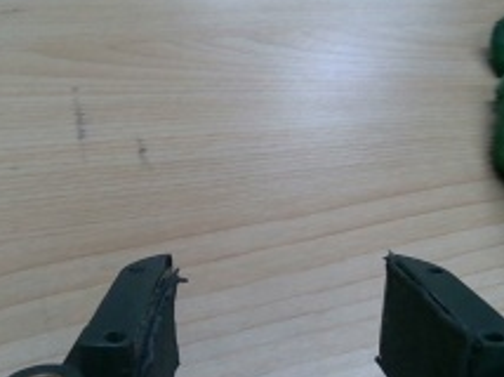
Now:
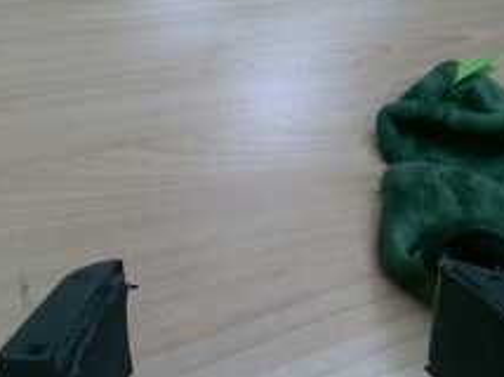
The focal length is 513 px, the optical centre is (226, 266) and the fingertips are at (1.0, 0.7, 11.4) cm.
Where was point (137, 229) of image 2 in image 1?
[249, 110]
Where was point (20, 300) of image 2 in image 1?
[137, 160]
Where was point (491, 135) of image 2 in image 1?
out of view
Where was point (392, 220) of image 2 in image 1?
out of view
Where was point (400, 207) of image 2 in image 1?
out of view
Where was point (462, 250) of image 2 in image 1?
out of view
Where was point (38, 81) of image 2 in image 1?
out of view
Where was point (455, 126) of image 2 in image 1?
out of view
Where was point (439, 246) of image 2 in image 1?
out of view
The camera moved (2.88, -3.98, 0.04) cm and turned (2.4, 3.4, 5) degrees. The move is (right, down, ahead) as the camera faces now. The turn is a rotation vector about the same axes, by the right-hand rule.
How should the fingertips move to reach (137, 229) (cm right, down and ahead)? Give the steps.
Same point in image 1: (249, 110)
Lens distortion: small
Corrected for the turn = (249, 110) rotated by (-2.4, -3.4, -5) degrees = (206, 133)
Parallax in y = 133 - 229 = -96 px
Pixels from centre = 133 - 266 = -133 px
Depth = (focal length * move down - pixels from centre * move ahead) / parallax = (513 * (-3.98) - (-133) * 0.04) / (-96) = (-2041.74 - (-5.32)) / (-96) = -2036.42 / (-96) = 21.2 cm
Right of the camera = (x - centre x) * depth / focal length = (137 - 226) * 21.2 / 513 = -3.7 cm
Down from the camera = (y - centre y) * depth / focal length = (229 - 266) * 21.2 / 513 = -1.5 cm
From the fingertips = (right, down, depth) - fingertips = (-3.7, -1.5, 21.2) - (1.0, 0.7, 11.4) = (-4.7, -2.2, 9.8) cm
Between the fingers? no
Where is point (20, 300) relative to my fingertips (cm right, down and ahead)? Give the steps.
Same point in image 1: (137, 160)
Lens distortion: small
Corrected for the turn = (137, 160) rotated by (-2.4, -3.4, -5) degrees = (98, 191)
Parallax in y = 191 - 300 = -109 px
Pixels from centre = 191 - 266 = -75 px
Depth = (focal length * move down - pixels from centre * move ahead) / parallax = (513 * (-3.98) - (-75) * 0.04) / (-109) = (-2041.74 - (-3)) / (-109) = -2038.74 / (-109) = 18.7 cm
Right of the camera = (x - centre x) * depth / focal length = (20 - 226) * 18.7 / 513 = -7.5 cm
Down from the camera = (y - centre y) * depth / focal length = (300 - 266) * 18.7 / 513 = 1.2 cm
From the fingertips = (right, down, depth) - fingertips = (-7.5, 1.2, 18.7) - (1.0, 0.7, 11.4) = (-8.5, 0.5, 7.3) cm
Between the fingers? no
